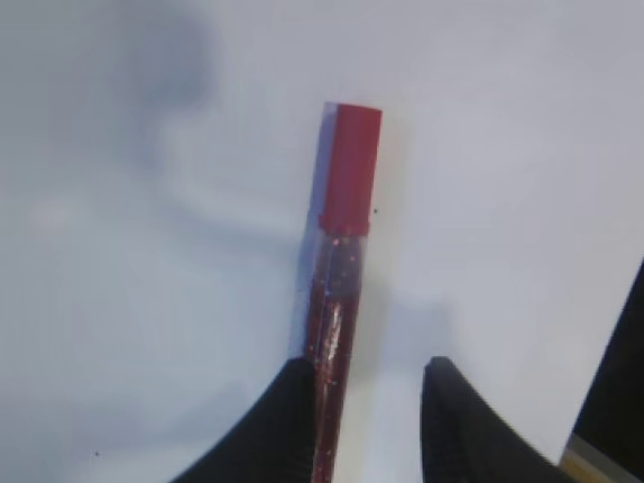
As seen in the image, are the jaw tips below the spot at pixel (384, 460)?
no
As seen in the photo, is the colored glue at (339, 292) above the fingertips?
yes
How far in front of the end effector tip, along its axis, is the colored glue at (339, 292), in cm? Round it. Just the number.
3
